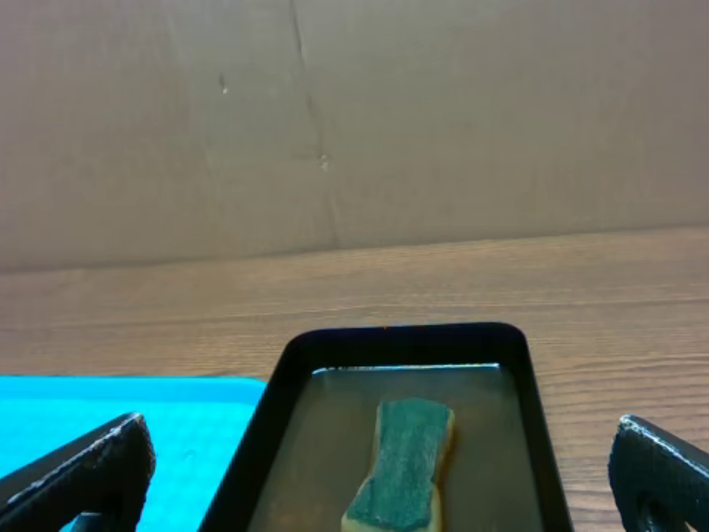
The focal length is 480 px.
- sensor-to-spot at (49,149) distance: 0.661 m
- est. distance the spot at (669,509) to the spot at (508,362): 0.307 m
- distance from the spot at (49,149) to the spot at (575,469): 0.719 m
- distance from camera to the spot at (575,469): 0.291 m
- the spot at (353,489) to the spot at (144,178) dist: 0.522 m
- estimated depth of the spot at (508,362): 0.371 m
- camera-to-spot at (466,447) distance: 0.319 m
